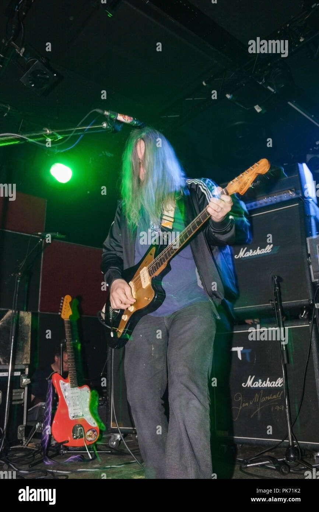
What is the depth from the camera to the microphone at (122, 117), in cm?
250.6
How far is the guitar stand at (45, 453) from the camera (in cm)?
391.2
